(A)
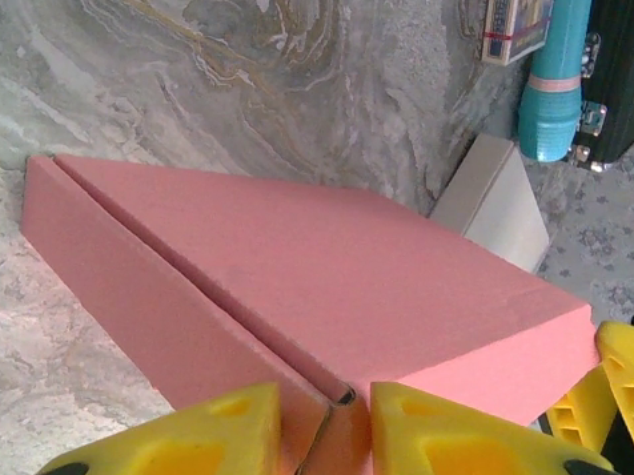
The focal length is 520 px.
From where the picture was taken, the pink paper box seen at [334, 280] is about 14.3 cm away.
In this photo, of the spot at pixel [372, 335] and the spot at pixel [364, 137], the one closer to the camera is the spot at pixel [372, 335].
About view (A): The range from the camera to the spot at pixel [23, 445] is 20.4 cm.
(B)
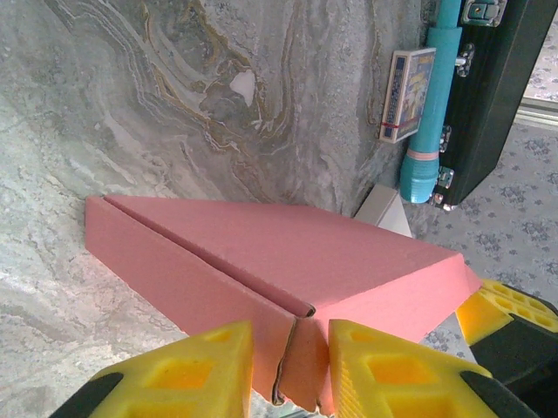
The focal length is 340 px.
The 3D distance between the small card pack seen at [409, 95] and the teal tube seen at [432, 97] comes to 5.1 cm.
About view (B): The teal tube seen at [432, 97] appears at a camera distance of 37.2 cm.
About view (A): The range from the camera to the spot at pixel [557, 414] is 26.3 cm.
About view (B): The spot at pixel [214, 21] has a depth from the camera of 17.7 cm.
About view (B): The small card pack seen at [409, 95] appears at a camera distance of 33.9 cm.
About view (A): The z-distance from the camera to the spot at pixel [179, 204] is 16.3 cm.
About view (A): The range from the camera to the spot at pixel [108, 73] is 16.8 cm.
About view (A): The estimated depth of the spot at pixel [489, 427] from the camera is 7.2 cm.
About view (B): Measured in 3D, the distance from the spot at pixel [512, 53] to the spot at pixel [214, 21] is 36.2 cm.
